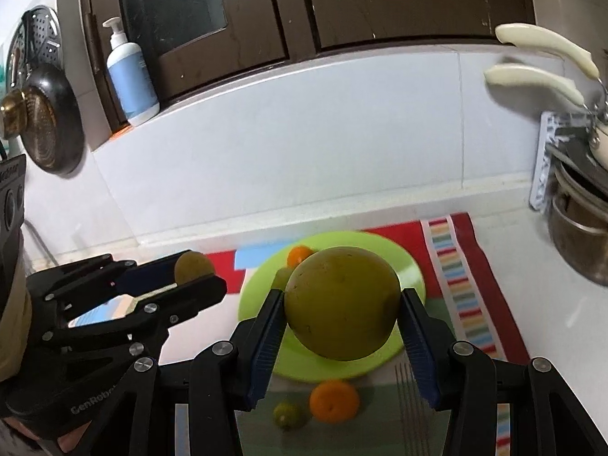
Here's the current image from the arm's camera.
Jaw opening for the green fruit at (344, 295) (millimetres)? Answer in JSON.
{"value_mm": 46}
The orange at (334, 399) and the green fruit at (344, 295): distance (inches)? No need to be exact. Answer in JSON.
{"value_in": 6}
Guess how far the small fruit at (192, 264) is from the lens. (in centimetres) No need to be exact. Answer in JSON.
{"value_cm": 15}
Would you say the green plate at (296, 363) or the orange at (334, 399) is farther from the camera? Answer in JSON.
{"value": "green plate"}
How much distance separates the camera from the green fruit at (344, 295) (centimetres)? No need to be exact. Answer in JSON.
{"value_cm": 10}
